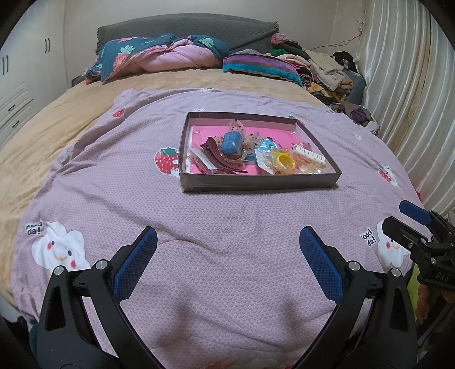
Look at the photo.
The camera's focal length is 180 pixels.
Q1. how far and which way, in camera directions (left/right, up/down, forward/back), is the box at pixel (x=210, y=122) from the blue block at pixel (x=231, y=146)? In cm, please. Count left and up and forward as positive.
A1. +4.8, +8.7, +12.1

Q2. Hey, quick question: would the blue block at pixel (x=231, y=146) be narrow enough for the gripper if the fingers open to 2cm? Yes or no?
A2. no

